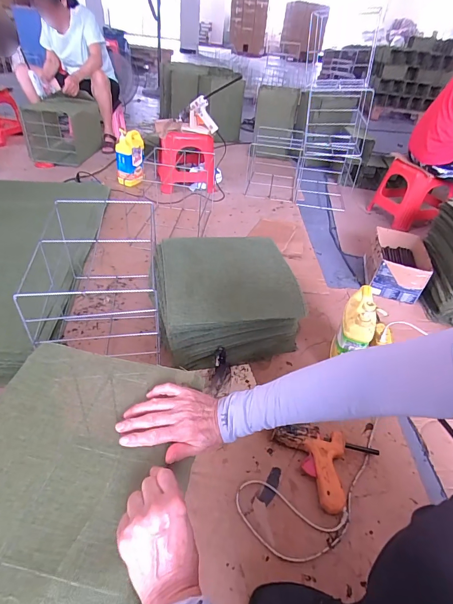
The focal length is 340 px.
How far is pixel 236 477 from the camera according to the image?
67.7 cm

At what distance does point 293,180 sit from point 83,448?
1917 mm

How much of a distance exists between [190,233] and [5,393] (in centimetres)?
106.9

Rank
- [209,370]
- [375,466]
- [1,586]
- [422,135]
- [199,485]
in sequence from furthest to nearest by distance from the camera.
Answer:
[422,135] > [209,370] > [375,466] > [199,485] > [1,586]

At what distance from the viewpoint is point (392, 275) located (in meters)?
1.135

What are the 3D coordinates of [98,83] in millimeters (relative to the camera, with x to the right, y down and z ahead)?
(-743, -1272, 1959)

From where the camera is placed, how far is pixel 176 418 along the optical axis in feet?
1.497

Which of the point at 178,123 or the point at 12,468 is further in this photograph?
the point at 178,123

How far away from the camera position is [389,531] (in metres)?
0.633

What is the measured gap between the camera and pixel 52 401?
47.4 centimetres

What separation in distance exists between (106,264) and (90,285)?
0.106 meters

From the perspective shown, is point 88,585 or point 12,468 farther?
point 12,468

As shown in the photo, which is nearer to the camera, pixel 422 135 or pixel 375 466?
pixel 375 466

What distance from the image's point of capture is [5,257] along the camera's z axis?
1.064 meters

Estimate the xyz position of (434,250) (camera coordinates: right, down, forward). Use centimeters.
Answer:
(74.0, -18.4, 120.0)

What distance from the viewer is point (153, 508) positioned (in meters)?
0.341

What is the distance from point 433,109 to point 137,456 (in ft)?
5.721

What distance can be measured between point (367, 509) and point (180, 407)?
0.466 m

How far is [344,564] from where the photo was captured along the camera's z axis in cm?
58.0

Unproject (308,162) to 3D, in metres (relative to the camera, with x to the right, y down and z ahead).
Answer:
(0.496, -0.839, 2.034)

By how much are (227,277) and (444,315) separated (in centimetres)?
76.5

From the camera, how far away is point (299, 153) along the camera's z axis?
1.862 metres

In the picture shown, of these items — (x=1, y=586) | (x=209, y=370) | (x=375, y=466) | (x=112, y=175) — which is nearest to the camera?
(x=1, y=586)
